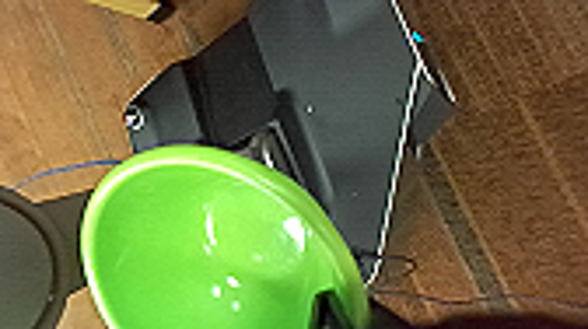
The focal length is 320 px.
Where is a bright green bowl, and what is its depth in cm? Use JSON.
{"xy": [215, 250], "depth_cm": 17.6}
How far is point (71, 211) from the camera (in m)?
0.25
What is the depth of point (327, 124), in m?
0.50
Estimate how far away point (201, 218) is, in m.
0.17
